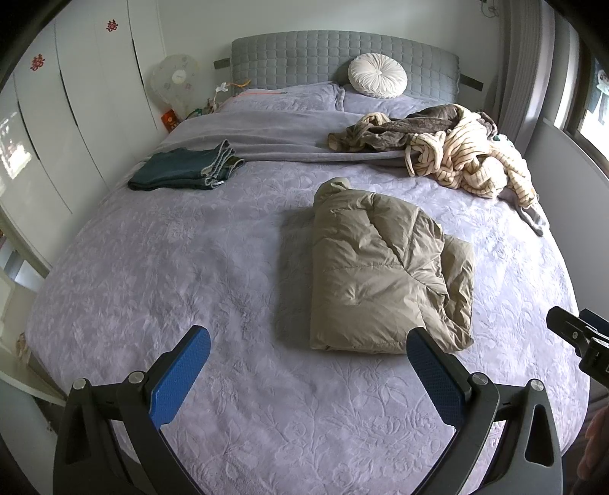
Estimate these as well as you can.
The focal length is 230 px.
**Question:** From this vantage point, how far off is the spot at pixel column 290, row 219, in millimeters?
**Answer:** Roughly 578 mm.

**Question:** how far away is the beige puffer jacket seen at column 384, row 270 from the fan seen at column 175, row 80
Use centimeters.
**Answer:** Roughly 178.8 cm.

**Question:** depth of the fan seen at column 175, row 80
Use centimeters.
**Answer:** Roughly 109.1 cm.

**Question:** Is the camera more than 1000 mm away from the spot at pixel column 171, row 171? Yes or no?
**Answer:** No.

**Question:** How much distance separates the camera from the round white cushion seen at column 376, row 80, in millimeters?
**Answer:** Roughly 1058 mm.

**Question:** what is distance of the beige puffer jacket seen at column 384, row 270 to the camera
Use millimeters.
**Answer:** Roughly 366 mm.

